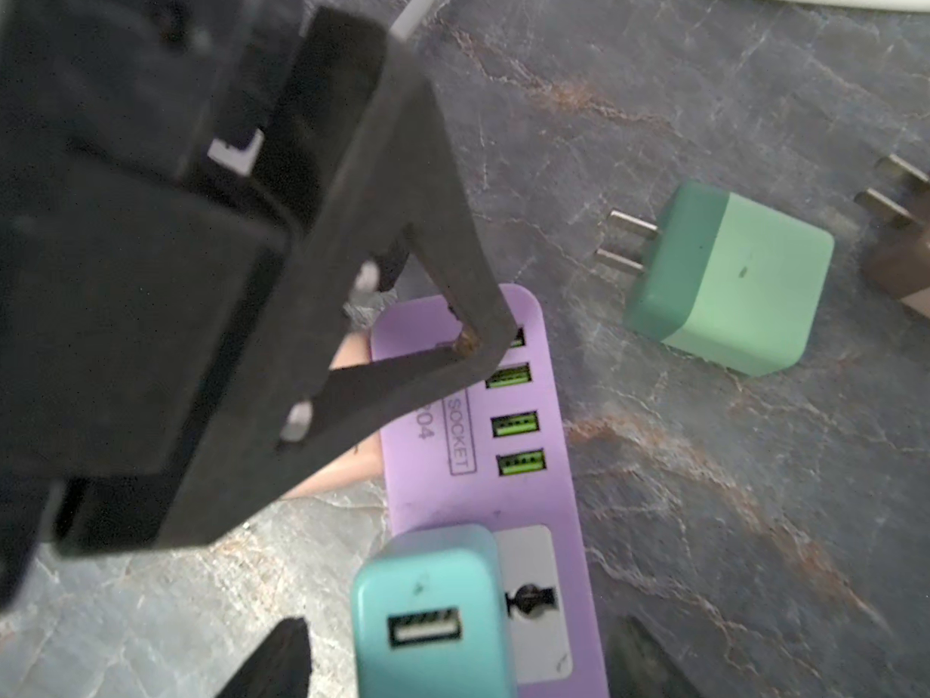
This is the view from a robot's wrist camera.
- In a copy of this image mirrored left-to-right, is the purple socket strip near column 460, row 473 to the left or right of the teal plug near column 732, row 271?
= right
- If the purple socket strip and the teal plug traded places in a tray, with the teal plug moving to where the purple socket strip is, which way in the image would the teal plug move, right or left?
= left
- If a horizontal line sweeps up the photo from its bottom edge, which would it touch first, the teal plug or the purple socket strip?
= the purple socket strip
